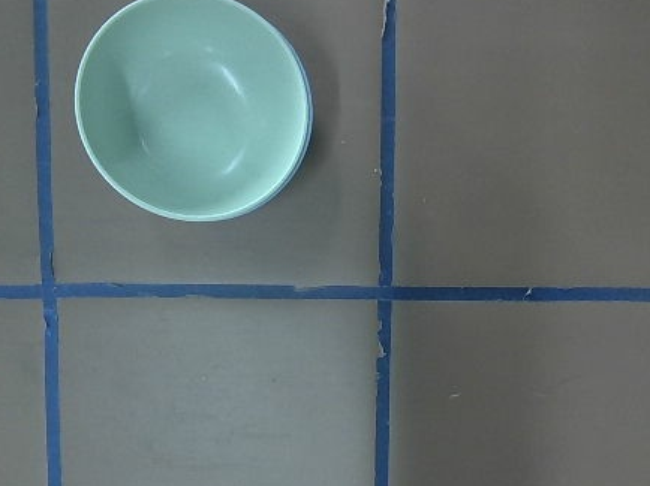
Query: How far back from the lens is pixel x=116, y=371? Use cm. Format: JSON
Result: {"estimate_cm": 50.2}
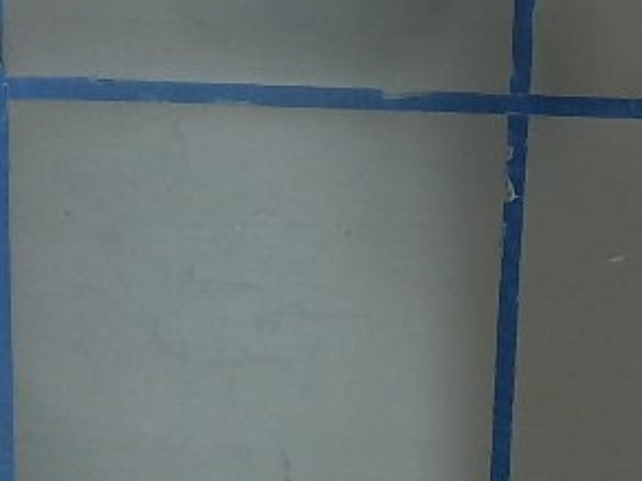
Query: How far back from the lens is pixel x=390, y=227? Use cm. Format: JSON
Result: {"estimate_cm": 48.7}
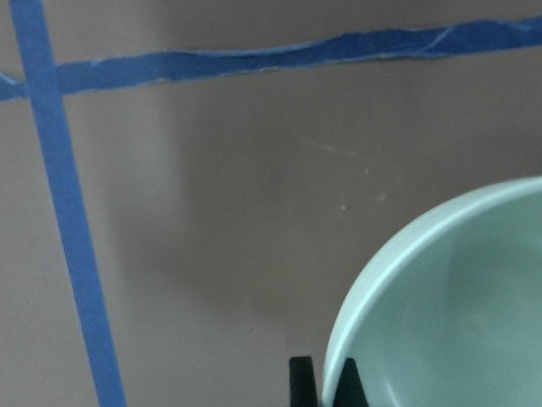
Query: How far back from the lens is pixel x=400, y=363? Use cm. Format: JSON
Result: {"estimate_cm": 16.8}
